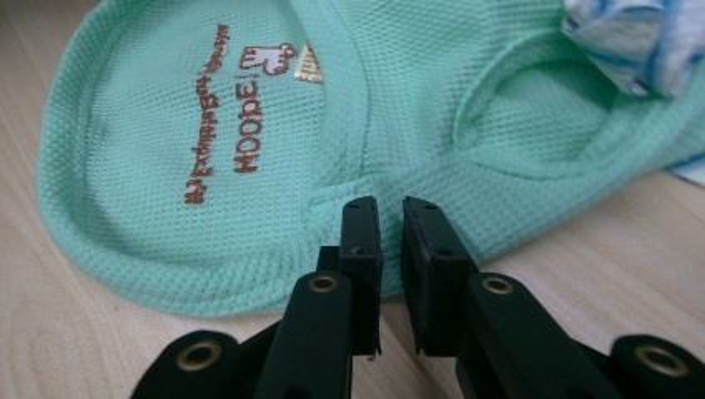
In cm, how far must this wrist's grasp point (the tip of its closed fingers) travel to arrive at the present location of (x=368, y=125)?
3.1

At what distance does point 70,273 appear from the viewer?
0.12 metres

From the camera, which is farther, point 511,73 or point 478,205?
point 511,73

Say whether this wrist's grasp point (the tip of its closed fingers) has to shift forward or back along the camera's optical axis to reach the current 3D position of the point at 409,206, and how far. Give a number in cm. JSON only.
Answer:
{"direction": "back", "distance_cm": 2.1}

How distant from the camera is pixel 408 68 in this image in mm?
127

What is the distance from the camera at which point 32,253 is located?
0.13 metres

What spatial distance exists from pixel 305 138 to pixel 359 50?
0.132 ft

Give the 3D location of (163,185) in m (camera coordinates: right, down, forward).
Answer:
(-0.060, -0.004, 0.115)

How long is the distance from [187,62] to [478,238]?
5.35 inches

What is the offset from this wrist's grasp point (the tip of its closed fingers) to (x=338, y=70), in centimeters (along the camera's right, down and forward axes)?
(-1.4, -5.2, 1.5)

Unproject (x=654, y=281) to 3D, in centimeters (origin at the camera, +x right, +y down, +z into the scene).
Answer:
(8.8, 2.4, 10.4)

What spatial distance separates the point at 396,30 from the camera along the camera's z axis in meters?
0.13

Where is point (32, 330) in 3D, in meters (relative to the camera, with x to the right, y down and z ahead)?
(-0.106, 0.043, 0.119)

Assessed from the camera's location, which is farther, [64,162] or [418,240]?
[64,162]

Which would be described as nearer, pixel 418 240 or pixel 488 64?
pixel 418 240

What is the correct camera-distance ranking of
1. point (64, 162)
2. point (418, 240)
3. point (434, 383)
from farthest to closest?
point (64, 162), point (434, 383), point (418, 240)

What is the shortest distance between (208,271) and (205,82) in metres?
0.08

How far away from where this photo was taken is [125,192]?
117mm

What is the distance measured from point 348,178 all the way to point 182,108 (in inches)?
2.97

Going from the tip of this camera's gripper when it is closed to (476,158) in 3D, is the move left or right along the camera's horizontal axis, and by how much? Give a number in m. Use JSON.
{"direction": "right", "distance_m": 0.027}

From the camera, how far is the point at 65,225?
0.353ft

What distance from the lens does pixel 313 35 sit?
0.14 metres

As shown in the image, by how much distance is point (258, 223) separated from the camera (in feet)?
0.34

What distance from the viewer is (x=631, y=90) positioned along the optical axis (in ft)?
0.32

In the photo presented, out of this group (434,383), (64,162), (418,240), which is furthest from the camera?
(64,162)

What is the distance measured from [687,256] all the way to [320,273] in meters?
0.11

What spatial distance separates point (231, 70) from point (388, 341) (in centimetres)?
11.8
